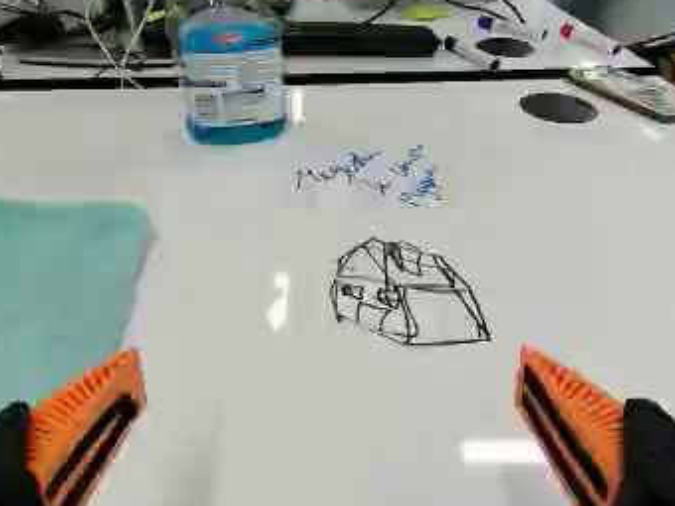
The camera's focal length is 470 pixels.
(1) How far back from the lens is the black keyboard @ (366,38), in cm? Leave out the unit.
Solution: 70.8
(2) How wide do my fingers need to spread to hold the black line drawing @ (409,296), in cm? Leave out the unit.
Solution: 11.3
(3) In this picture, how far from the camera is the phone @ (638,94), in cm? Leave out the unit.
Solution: 59.5
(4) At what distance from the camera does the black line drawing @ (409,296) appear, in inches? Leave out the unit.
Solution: 13.3
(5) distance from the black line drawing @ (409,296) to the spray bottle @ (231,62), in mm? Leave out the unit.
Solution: 292
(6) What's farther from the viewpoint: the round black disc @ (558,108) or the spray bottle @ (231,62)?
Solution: round black disc
